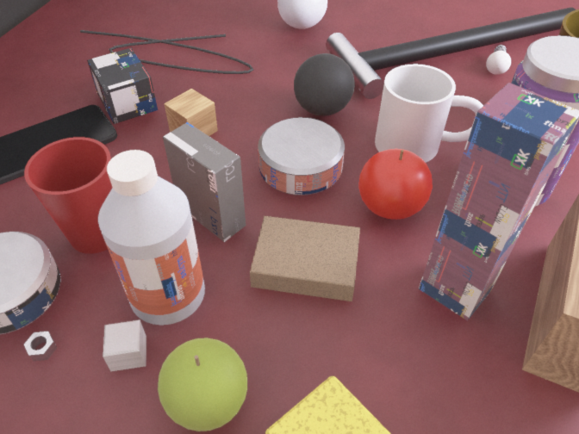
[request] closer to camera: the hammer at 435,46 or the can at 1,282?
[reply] The can.
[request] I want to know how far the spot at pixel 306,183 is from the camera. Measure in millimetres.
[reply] 506 mm.
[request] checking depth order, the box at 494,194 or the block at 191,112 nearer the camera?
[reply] The box.
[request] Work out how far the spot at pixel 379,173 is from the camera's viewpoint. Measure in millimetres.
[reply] 466 mm.
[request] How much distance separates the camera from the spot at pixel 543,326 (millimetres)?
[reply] 386 mm.
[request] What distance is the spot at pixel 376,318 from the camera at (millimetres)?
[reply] 431 mm.
